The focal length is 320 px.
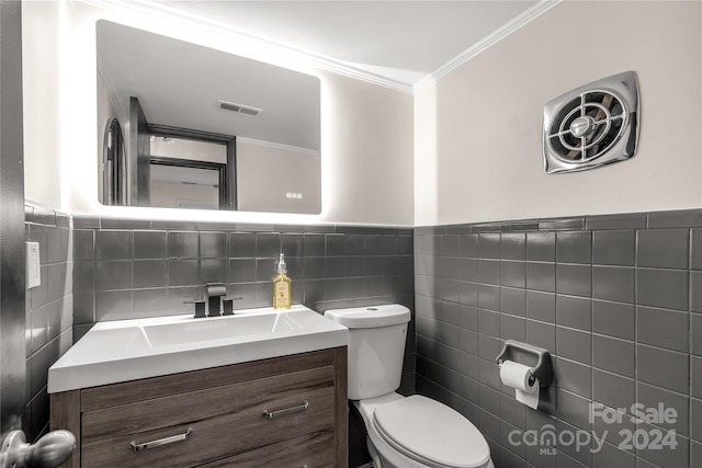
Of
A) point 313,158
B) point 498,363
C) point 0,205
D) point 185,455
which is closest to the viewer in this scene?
point 0,205

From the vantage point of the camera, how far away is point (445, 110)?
1773 mm

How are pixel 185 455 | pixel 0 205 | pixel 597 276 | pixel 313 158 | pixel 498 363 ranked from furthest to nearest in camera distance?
1. pixel 313 158
2. pixel 498 363
3. pixel 597 276
4. pixel 185 455
5. pixel 0 205

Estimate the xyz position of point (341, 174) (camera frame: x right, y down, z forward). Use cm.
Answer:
(-5, -32, 176)

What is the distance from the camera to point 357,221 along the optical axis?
5.89 feet

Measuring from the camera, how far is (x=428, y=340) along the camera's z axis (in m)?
1.84

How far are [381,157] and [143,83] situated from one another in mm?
1184

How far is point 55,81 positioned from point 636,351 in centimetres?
213

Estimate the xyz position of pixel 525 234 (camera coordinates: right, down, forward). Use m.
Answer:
(0.74, 0.00, 1.36)

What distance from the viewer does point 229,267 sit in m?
1.45

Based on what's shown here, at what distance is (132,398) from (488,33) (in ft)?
6.37

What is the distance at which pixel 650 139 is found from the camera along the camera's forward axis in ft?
3.32

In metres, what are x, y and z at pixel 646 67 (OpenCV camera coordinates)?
(0.94, -0.53, 1.02)

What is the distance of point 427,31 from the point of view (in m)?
1.48

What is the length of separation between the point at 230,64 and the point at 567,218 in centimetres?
157

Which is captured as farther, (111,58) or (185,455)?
(111,58)

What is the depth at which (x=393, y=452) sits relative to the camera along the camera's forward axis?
1202mm

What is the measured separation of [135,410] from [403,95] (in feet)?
6.30

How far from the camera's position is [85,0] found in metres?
1.22

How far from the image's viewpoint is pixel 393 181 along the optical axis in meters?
1.91

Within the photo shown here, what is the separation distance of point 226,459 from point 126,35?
1.60 metres

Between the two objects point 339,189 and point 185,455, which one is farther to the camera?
point 339,189

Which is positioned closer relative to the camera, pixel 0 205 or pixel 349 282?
pixel 0 205
